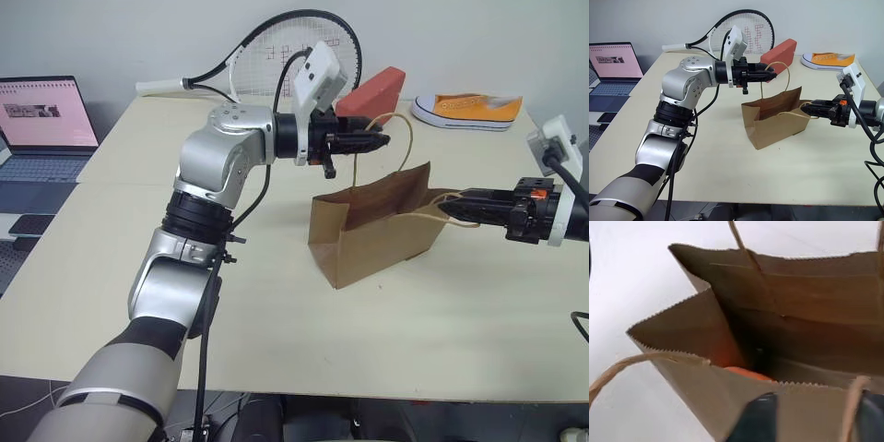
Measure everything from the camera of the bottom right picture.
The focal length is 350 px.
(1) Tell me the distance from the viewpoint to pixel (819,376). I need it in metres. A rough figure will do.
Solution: 0.29 metres
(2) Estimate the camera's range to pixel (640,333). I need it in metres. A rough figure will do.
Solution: 0.23 metres
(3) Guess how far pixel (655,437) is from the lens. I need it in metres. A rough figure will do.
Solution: 0.32 metres
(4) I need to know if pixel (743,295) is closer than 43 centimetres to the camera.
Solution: yes
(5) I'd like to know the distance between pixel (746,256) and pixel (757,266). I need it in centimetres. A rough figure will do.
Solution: 1 centimetre
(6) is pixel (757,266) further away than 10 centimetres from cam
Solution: yes
